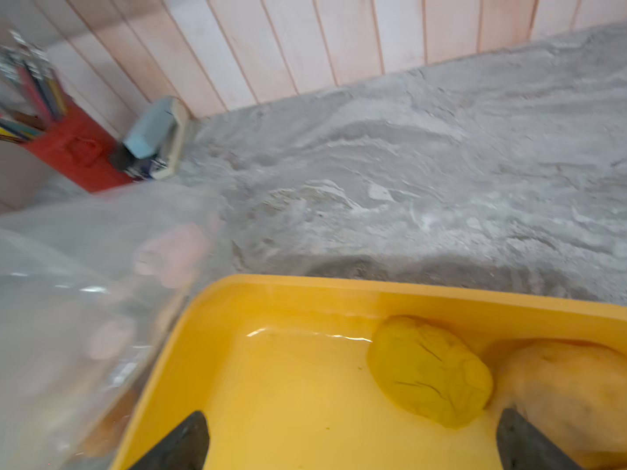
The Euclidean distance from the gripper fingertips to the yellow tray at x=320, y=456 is 6.8 in.
